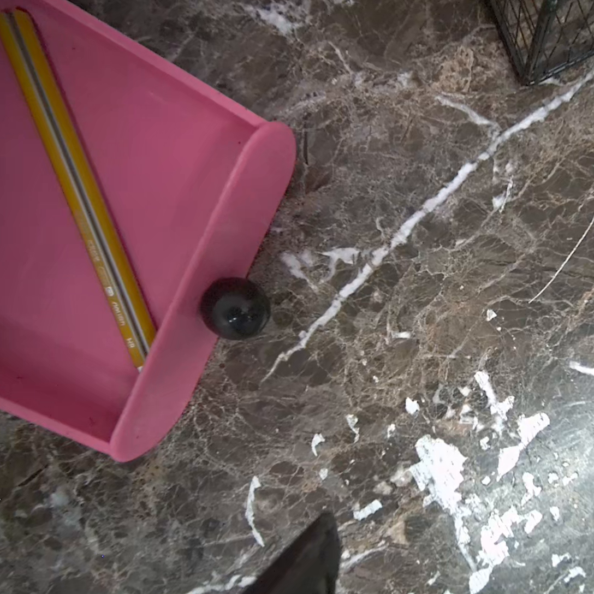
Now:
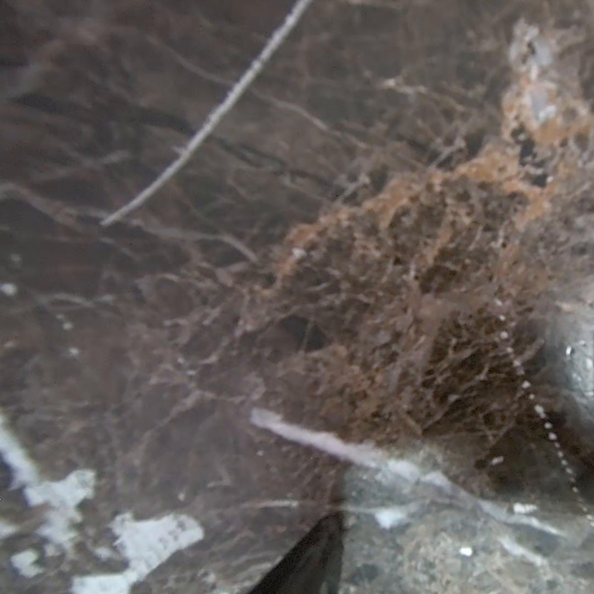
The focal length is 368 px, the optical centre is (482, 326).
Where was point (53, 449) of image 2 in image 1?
[502, 388]
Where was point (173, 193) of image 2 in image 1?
[549, 289]
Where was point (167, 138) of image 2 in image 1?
[549, 274]
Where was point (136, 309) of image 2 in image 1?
[535, 329]
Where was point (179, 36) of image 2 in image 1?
[554, 246]
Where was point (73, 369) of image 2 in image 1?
[513, 354]
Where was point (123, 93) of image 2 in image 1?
[538, 263]
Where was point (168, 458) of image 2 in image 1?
[540, 386]
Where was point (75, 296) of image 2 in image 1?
[517, 328]
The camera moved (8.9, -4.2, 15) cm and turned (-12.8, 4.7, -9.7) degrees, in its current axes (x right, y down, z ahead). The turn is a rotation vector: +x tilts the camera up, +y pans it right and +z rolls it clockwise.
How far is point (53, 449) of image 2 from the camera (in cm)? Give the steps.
Same point in image 1: (502, 388)
Lens distortion: small, but non-square pixels can throw off triangulation
Estimated depth: about 8.3 cm
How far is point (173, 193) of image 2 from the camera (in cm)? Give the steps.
Same point in image 1: (549, 289)
Lens distortion: small, but non-square pixels can throw off triangulation
Estimated depth: about 7.0 cm
